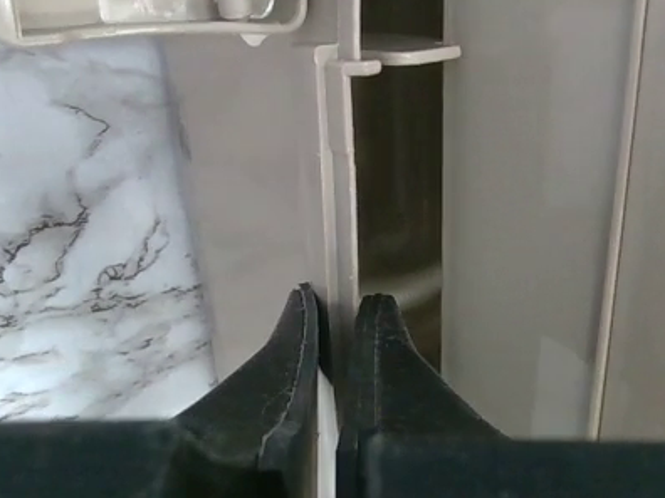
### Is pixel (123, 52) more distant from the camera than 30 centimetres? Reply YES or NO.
NO

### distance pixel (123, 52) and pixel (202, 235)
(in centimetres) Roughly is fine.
6 centimetres

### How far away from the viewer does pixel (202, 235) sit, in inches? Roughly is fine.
9 inches

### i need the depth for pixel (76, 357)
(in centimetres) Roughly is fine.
22 centimetres

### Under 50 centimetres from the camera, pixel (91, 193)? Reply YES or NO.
YES

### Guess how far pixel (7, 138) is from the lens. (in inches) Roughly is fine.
7 inches

